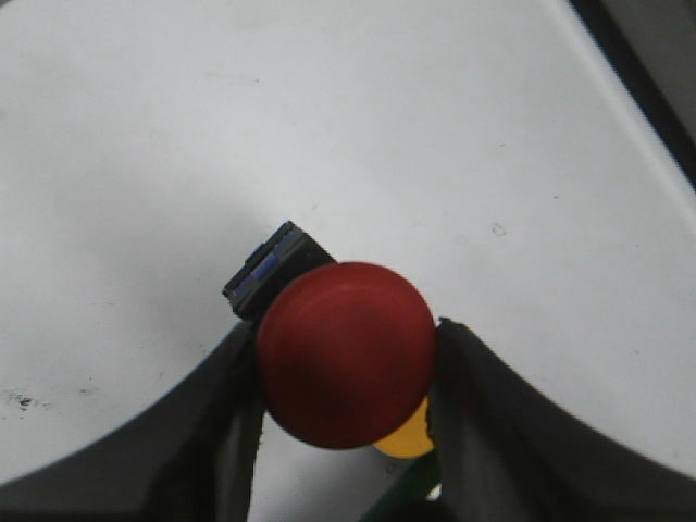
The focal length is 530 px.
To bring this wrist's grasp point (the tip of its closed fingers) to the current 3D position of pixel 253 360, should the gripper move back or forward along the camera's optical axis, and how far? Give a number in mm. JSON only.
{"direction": "back", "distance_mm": 19}

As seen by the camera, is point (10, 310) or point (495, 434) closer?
point (495, 434)

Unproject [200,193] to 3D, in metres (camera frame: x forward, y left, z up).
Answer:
(0.262, 0.072, 0.022)

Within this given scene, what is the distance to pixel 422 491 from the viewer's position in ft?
0.706

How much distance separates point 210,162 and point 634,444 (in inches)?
11.61

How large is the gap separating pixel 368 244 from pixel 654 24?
0.623ft

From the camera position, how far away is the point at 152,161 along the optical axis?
25.6cm

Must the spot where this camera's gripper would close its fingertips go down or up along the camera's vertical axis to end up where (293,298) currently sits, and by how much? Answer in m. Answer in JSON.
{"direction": "up", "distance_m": 0.021}

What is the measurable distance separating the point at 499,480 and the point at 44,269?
23.3cm

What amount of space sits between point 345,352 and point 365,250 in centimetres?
17.7

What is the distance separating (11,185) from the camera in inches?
9.45

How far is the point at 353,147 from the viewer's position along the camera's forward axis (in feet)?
0.931

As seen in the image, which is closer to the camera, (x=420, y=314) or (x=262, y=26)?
(x=420, y=314)

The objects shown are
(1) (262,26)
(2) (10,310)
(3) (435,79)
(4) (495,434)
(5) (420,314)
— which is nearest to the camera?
(4) (495,434)

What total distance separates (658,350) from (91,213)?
1.078 feet

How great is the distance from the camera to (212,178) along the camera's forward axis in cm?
26.3

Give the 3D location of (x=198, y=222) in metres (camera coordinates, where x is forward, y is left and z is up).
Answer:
(0.261, 0.073, 0.008)

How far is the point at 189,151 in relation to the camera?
26.1cm

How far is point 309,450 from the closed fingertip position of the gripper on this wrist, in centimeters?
17.3

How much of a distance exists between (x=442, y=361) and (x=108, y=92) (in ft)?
0.715

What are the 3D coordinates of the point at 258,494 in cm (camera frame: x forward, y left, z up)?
(26.5, 4.4, -12.5)

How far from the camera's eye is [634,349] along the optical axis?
0.327m

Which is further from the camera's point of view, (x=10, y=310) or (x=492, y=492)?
(x=10, y=310)

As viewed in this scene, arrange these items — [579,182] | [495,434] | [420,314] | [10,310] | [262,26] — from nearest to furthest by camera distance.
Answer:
[495,434]
[420,314]
[10,310]
[262,26]
[579,182]

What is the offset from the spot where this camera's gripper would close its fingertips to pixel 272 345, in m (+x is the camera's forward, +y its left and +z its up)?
(-0.010, 0.015, 0.012)

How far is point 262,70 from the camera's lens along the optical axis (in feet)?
0.890

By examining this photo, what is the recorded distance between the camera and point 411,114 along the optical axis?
11.52 inches
